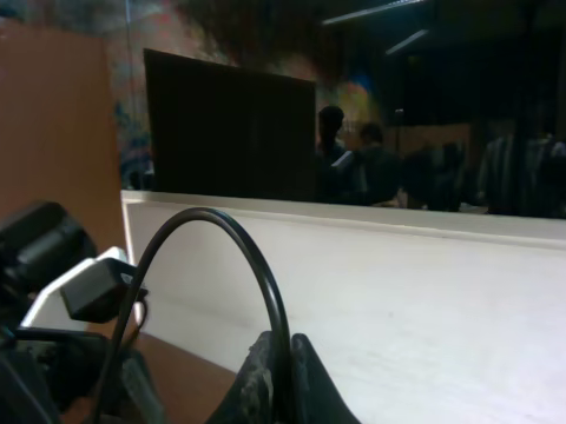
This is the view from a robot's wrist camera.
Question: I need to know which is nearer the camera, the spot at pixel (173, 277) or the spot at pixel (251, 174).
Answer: The spot at pixel (173, 277).

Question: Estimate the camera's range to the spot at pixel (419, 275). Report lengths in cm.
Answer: 57.5 centimeters.

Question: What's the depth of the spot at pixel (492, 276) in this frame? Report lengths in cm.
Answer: 51.2 centimeters.

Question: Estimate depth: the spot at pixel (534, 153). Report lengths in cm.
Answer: 211.2 centimeters.

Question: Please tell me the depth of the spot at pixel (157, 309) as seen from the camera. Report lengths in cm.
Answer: 101.2 centimeters.

